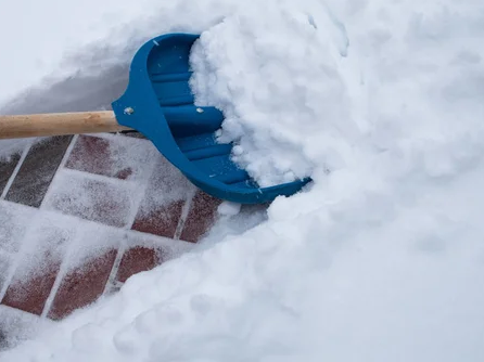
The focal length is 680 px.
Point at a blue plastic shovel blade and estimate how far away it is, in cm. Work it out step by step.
Pixel: (187, 123)
Edge pixels: (135, 55), (250, 203)
Size in pixels = sqrt((250 - 135)^2 + (203 - 55)^2) = 187 px
True size: about 35.7 cm
Depth = focal length * true size / size in pixels = 680 * 35.7 / 187 = 129.8 cm
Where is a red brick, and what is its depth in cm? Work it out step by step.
Pixel: (112, 156)
Edge pixels: (71, 154), (156, 155)
Size in pixels = sqrt((156 - 71)^2 + (155 - 154)^2) = 85 px
True size: about 18.1 cm
Depth = focal length * true size / size in pixels = 680 * 18.1 / 85 = 144.8 cm
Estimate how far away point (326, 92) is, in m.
1.185
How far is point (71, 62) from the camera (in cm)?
139.9
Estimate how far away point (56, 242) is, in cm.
134.5
